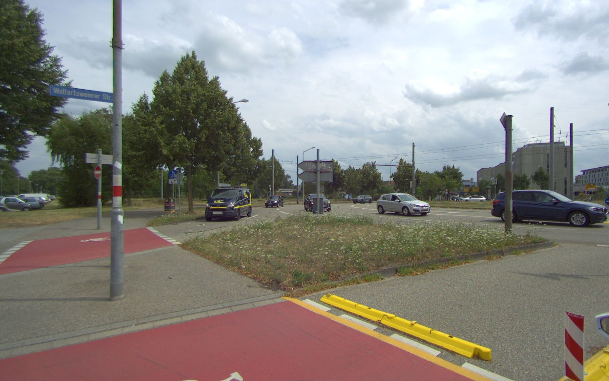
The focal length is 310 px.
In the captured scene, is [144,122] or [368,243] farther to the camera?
[144,122]

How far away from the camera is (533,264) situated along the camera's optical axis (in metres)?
6.43

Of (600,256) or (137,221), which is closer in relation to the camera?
(600,256)

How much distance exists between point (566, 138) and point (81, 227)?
4419cm

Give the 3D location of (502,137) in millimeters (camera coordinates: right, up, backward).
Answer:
(6215, 1692, -9924)

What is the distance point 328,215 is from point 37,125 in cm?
1673

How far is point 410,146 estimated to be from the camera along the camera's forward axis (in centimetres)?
4654

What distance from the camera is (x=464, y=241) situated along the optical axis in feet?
25.1

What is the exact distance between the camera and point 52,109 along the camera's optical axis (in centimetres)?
1858

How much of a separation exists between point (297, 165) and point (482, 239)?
30.5 ft

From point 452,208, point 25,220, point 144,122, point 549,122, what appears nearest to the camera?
point 25,220

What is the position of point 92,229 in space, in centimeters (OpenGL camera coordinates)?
(-917, -149, -1336)

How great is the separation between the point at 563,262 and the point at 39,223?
20541 mm

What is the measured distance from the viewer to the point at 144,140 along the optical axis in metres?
21.0

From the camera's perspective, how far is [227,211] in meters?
18.4

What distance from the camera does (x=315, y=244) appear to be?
7.97 metres

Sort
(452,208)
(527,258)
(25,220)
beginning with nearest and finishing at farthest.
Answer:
(527,258)
(25,220)
(452,208)

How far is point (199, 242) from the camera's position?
28.1ft

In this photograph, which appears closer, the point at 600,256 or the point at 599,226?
the point at 600,256

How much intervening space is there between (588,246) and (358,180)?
66.1m

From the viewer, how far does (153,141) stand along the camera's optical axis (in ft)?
69.7

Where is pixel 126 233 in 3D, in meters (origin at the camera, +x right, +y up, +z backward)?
(-6.73, -1.47, -11.64)

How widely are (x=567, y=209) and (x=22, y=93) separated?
26121 mm
